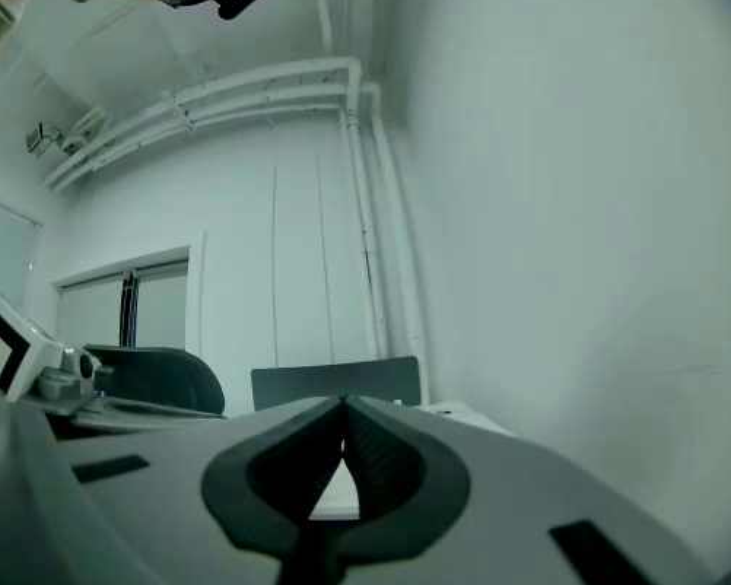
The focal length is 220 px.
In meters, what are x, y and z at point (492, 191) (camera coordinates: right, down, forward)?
(0.482, -0.375, 0.739)

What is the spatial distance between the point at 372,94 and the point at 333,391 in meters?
1.874

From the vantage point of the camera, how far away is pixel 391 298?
3.828ft

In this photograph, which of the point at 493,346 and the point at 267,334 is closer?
the point at 493,346

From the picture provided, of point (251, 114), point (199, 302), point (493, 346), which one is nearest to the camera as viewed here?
point (493, 346)

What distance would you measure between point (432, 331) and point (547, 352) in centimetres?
62.2

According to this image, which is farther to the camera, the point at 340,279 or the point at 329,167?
the point at 329,167

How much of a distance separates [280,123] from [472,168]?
4.711ft

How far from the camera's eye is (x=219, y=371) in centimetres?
103.7

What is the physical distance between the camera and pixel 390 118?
1443 mm

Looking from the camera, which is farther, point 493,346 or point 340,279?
point 340,279

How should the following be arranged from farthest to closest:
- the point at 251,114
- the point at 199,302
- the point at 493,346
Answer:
the point at 251,114 → the point at 199,302 → the point at 493,346

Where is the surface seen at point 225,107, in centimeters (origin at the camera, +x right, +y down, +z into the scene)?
(-95.9, -131.8, 110.2)

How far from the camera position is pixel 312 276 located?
116.9 centimetres

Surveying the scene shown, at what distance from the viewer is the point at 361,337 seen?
1.126 meters

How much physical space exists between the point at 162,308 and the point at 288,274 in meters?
1.056

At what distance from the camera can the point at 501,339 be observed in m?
0.784

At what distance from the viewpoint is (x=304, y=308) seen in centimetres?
113.5

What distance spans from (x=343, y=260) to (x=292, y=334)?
484mm

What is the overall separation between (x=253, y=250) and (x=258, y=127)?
1.059 m

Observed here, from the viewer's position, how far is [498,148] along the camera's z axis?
651 millimetres

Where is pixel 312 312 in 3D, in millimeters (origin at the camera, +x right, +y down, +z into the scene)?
(-275, 108, 1135)

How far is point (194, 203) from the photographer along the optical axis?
121.5 cm
